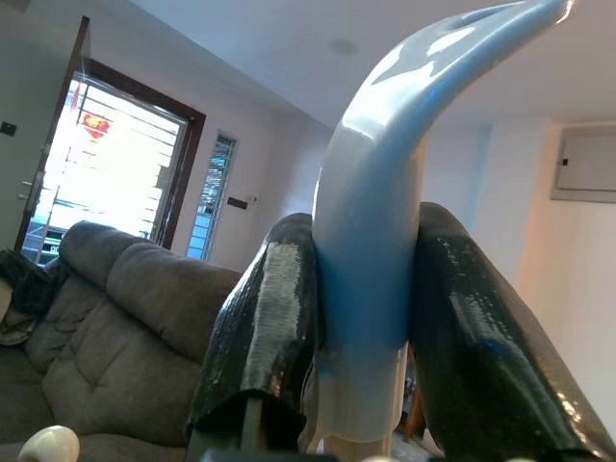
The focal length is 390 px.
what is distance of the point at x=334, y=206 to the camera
71 millimeters
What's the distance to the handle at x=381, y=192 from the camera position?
67 millimeters
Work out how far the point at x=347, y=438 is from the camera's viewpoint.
98 millimeters
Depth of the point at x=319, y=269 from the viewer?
76 millimeters
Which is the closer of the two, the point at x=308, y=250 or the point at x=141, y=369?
the point at x=308, y=250
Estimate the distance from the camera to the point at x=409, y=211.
70 millimeters
